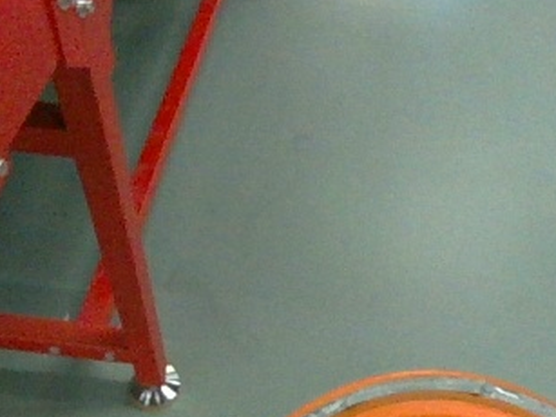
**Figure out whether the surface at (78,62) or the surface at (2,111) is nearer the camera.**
the surface at (2,111)

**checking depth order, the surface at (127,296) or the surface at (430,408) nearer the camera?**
the surface at (430,408)

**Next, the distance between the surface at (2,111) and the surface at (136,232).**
~424 mm

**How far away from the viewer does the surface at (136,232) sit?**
~906 mm

